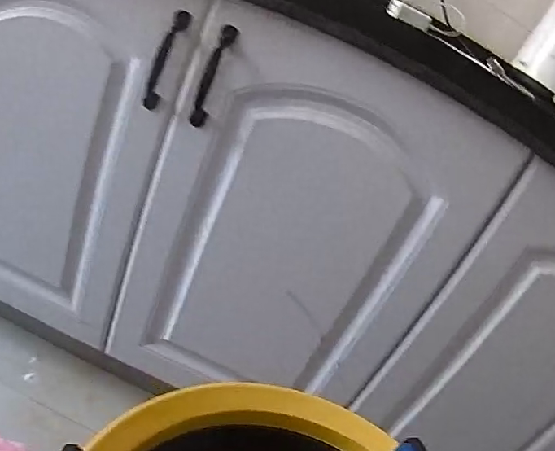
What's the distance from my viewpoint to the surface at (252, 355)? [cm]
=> Roughly 72.6 cm from the viewpoint.
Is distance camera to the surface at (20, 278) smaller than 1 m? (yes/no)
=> Yes
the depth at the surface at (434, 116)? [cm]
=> Maybe 53.1 cm.
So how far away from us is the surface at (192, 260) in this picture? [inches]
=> Depth: 26.5 in.
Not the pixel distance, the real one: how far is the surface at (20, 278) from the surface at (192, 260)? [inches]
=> Just about 12.4 in.
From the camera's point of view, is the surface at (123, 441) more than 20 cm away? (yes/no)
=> Yes
